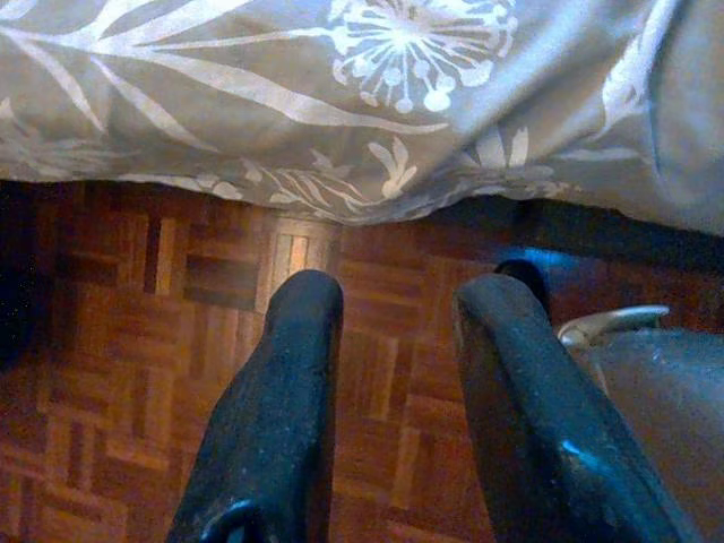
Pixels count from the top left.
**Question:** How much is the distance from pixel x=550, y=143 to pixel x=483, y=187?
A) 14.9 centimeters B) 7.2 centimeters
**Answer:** B) 7.2 centimeters

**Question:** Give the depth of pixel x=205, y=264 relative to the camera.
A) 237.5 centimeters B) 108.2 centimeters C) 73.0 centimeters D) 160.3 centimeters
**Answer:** C) 73.0 centimeters

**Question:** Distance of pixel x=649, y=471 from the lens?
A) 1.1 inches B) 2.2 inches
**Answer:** B) 2.2 inches

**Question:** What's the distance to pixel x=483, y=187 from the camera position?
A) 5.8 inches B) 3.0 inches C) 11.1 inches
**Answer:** C) 11.1 inches

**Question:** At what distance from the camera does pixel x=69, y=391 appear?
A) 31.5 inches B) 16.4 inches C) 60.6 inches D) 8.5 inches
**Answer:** A) 31.5 inches

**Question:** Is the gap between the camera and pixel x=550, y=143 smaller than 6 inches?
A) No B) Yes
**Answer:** A) No

